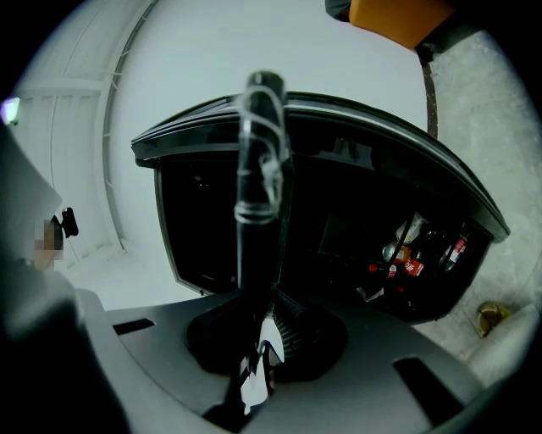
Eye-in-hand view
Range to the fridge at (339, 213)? Estimated at 44.4 cm.
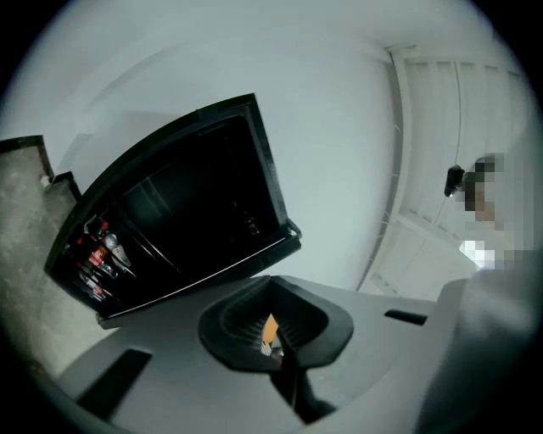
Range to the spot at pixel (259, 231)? Estimated at 39.4 cm.
